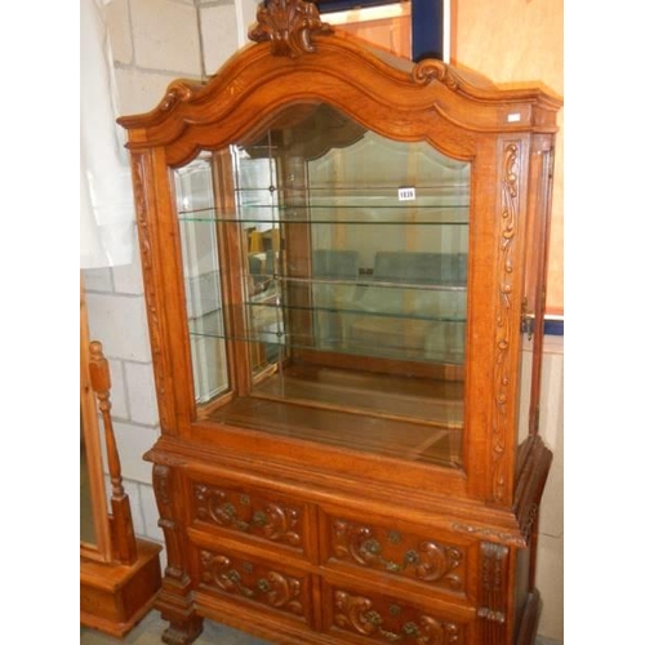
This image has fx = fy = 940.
In this image, the depth of the wooden turned post is roughly 3.25 meters.
The glass shelf @ (336,214) lies at roughly 2.98 meters from the camera.
Judging by eye, the carved scroll detail @ (505,316) is 2.48 meters from the camera.
